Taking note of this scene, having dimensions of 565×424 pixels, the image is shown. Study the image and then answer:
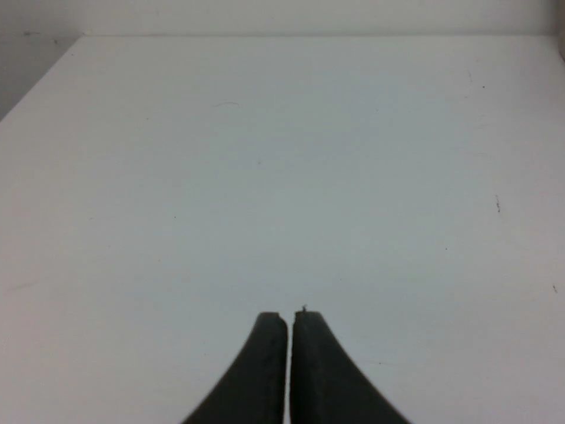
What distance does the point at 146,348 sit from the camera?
27.9cm

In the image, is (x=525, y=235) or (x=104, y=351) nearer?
(x=104, y=351)

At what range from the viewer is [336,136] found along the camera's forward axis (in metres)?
0.42

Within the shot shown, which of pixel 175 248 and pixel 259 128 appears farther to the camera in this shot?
pixel 259 128

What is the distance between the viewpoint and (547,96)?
45.1cm

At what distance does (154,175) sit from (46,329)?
5.56 inches

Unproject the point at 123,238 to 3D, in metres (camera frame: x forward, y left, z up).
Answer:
(0.344, 0.103, -0.017)

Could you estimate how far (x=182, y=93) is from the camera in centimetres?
48.6

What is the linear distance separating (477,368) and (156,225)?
0.21 metres

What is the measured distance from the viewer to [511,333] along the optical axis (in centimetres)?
27.8

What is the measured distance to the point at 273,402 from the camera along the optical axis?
80 mm

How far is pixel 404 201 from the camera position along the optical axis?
35.9 cm

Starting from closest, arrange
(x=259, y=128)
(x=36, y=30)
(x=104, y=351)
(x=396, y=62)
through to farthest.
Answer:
(x=104, y=351) → (x=259, y=128) → (x=396, y=62) → (x=36, y=30)

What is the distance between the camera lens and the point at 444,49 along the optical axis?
0.53 meters

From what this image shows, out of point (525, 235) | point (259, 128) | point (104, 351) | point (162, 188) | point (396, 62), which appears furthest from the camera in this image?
point (396, 62)

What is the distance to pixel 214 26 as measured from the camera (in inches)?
22.68

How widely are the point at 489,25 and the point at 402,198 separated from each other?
282 millimetres

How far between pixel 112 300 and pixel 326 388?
247mm

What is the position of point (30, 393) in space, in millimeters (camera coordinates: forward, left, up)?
(262, 125, -90)

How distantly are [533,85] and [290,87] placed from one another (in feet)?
0.69

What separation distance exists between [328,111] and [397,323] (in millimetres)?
221

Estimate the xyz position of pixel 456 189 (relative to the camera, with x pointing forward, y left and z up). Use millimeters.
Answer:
(366, -119, 15)

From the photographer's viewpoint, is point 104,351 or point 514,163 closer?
point 104,351
